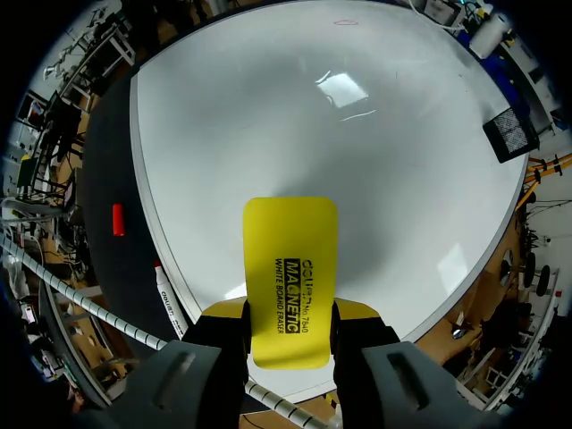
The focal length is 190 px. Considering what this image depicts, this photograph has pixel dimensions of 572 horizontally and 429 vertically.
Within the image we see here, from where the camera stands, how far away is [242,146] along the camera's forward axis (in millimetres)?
159

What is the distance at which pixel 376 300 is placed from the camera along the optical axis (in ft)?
0.467

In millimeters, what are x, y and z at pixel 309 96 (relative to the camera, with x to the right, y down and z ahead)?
(19, -126, 163)

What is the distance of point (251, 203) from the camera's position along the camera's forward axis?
90 millimetres

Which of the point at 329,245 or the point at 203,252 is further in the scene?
the point at 203,252

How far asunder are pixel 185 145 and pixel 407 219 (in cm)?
22.9

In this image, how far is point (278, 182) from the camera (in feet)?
0.507

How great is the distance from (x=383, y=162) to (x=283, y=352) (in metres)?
0.170

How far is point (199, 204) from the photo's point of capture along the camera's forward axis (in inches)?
6.11

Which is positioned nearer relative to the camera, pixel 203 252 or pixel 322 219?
pixel 322 219

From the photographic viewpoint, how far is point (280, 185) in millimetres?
154

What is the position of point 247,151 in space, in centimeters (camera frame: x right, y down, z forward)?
(-3.9, -6.0, 15.9)

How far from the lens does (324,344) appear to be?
0.279 feet

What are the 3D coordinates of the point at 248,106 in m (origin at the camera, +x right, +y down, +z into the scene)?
(-0.043, -0.114, 0.164)

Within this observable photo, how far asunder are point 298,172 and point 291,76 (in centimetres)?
12.2

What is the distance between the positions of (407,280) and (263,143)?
183 mm

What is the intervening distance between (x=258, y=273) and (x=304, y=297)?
0.99 inches

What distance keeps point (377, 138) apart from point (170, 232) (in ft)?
0.717

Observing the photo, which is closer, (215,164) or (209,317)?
(209,317)

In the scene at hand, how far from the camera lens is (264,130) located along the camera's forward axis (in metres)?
0.160

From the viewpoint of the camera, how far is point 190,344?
0.167 ft
